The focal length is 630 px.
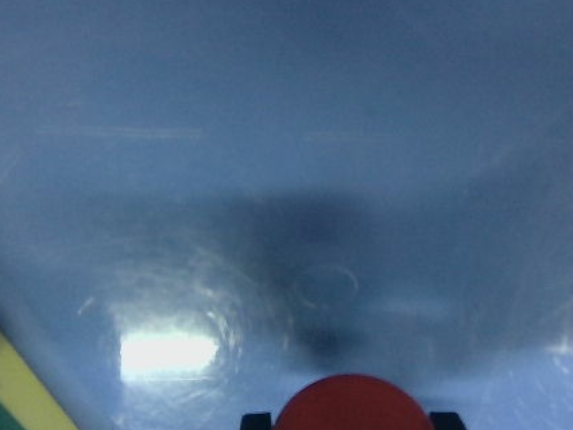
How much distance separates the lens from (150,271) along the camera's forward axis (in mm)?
158

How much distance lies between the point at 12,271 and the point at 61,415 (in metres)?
0.064

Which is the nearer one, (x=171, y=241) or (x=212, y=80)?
(x=212, y=80)

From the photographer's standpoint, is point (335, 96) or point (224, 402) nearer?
point (335, 96)

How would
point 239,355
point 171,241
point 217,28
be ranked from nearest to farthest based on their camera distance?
1. point 217,28
2. point 171,241
3. point 239,355

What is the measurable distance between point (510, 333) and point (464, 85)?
0.256 ft

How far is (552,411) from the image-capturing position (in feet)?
0.623

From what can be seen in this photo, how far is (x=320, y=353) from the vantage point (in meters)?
0.176

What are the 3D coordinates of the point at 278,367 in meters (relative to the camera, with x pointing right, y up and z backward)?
(-0.002, -0.044, -0.181)

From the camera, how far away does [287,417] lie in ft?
0.447

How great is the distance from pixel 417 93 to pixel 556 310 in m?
0.076

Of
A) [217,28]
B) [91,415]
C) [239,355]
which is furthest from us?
[91,415]

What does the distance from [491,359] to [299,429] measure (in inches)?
2.69

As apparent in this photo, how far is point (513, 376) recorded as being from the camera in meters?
0.179

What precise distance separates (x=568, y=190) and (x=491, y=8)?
0.047 m

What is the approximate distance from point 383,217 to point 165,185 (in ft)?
0.163

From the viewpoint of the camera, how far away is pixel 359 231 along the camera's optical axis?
14.5 centimetres

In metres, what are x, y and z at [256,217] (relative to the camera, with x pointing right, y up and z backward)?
(-0.007, -0.001, -0.144)

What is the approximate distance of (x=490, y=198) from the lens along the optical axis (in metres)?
0.137

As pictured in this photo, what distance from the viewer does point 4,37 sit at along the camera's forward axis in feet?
0.387

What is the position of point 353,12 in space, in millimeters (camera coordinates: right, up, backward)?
(12, 36, -111)

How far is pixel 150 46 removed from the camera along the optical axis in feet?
0.386

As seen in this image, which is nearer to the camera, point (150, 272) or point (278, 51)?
point (278, 51)
